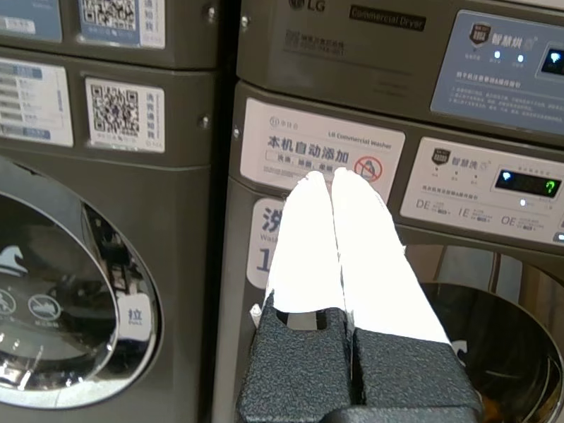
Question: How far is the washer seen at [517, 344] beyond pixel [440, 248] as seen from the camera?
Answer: Estimated 3.6 inches.

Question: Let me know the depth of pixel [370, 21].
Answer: About 18.0 inches.

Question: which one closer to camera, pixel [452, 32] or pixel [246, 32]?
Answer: Pixel [452, 32] is closest.

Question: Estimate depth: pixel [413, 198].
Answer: About 21.6 inches.

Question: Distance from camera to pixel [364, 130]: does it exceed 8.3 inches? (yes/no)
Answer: Yes.

